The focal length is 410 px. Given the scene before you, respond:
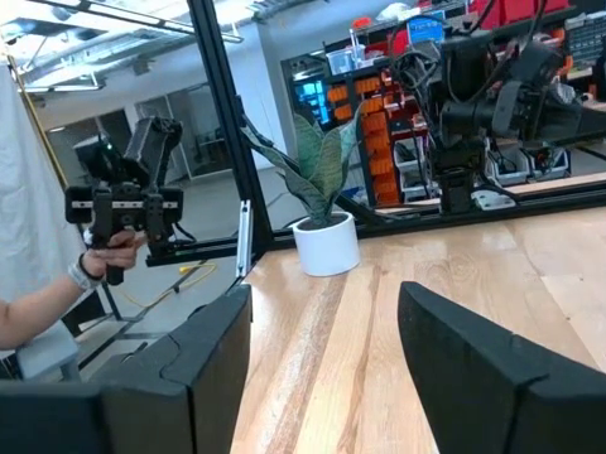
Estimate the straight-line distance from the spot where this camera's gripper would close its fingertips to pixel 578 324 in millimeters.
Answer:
383

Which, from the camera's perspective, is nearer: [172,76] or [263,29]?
[172,76]

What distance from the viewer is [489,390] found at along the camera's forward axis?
68 millimetres

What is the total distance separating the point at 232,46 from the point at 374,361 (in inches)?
208.33

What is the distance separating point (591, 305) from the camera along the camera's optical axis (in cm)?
41.3

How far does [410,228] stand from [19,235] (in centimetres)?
231.9

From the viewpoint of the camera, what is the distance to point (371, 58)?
2.671 meters

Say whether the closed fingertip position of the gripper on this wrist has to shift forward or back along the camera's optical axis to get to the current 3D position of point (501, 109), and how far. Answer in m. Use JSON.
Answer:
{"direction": "forward", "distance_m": 0.338}

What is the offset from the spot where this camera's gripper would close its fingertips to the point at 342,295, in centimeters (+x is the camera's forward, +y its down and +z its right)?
(44.3, 7.3, 4.8)

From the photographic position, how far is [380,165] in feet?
9.176

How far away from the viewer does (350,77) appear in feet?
8.827

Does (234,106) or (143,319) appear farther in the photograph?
(143,319)

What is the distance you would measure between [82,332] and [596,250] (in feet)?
9.754

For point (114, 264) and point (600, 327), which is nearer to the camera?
point (600, 327)

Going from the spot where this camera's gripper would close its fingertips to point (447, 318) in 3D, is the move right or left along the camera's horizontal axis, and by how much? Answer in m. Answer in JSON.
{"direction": "right", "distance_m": 0.024}

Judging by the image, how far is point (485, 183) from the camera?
2.406 feet

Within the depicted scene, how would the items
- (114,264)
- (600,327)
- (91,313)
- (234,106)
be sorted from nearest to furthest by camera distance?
(600,327)
(114,264)
(234,106)
(91,313)

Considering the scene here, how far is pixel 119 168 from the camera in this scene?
22.55 inches

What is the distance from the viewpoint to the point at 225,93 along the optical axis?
71.7 centimetres

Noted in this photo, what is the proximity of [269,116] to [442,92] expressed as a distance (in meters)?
4.766

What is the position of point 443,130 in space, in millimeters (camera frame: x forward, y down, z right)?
(600, -139, 202)

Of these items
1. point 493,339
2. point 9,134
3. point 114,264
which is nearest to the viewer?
point 493,339

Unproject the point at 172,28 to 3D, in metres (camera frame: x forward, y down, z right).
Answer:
(4.531, -2.246, -1.481)

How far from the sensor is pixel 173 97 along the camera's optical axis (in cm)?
462.8

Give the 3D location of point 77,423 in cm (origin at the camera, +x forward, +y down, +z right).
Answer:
(3.5, 1.7, -2.0)

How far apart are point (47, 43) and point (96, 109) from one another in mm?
815

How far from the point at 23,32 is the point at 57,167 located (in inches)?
94.87
